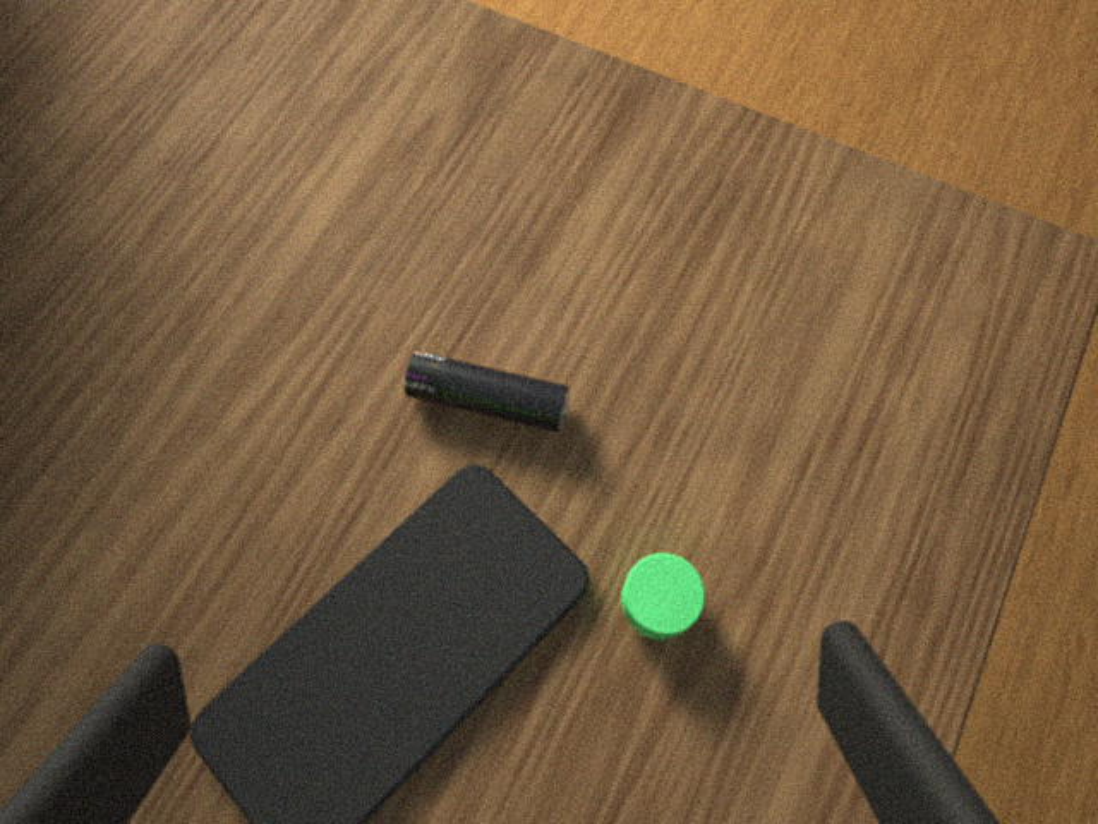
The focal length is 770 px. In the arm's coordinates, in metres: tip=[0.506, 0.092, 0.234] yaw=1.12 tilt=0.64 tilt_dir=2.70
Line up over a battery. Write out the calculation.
Battery: pixel (488, 390)
Where the gripper would land if lowered straight down: (543, 697)
Error right in the picture ≈ -0.019 m
Error up in the picture ≈ 0.124 m
Picture right, in the arm's axes = (cos(yaw), sin(yaw)) = (cos(1.12), sin(1.12)) = (0.436, 0.900)
Picture up, in the arm's axes = (-sin(yaw), cos(yaw)) = (-0.900, 0.436)
Move = error right × picture right + error up × picture up = -0.019 × (0.436, 0.900) + 0.124 × (-0.900, 0.436) = (-0.120, 0.037) m
Goal = tip + move = (0.506, 0.092) + (-0.120, 0.037) = (0.386, 0.129) m
Length of the move = √((-0.120)² + 0.037²) = 0.126 m
Lined up before moving (within 0.02 m)? 0.126 ≥ 0.02, so no
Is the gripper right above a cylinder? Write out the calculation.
Cylinder: pixel (663, 596)
Where the gripper would land if lowered straight down: (543, 697)
Error right in the picture ≈ 0.047 m
Error up in the picture ≈ 0.035 m
Picture right, in the arm's axes = (cos(yaw), sin(yaw)) = (cos(1.12), sin(1.12)) = (0.436, 0.900)
Picture up, in the arm's axes = (-sin(yaw), cos(yaw)) = (-0.900, 0.436)
Move = error right × picture right + error up × picture up = 0.047 × (0.436, 0.900) + 0.035 × (-0.900, 0.436) = (-0.011, 0.058) m
Goal = tip + move = (0.506, 0.092) + (-0.011, 0.058) = (0.495, 0.150) m
Length of the move = √((-0.011)² + 0.058²) = 0.059 m
Lined up (within 0.02 m)? 0.059 ≥ 0.02, so no
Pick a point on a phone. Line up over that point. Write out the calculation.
Phone: pixel (390, 658)
Where the gripper would land if lowered straight down: (543, 697)
Error right in the picture ≈ -0.059 m
Error up in the picture ≈ 0.017 m
Picture right, in the arm's axes = (cos(yaw), sin(yaw)) = (cos(1.12), sin(1.12)) = (0.436, 0.900)
Picture up, in the arm's axes = (-sin(yaw), cos(yaw)) = (-0.900, 0.436)
Move = error right × picture right + error up × picture up = -0.059 × (0.436, 0.900) + 0.017 × (-0.900, 0.436) = (-0.041, -0.046) m
Goal = tip + move = (0.506, 0.092) + (-0.041, -0.046) = (0.465, 0.046) m
Length of the move = √((-0.041)² + (-0.046)²) = 0.062 m
Lined up before moving (within 0.02 m)? 0.062 ≥ 0.02, so no
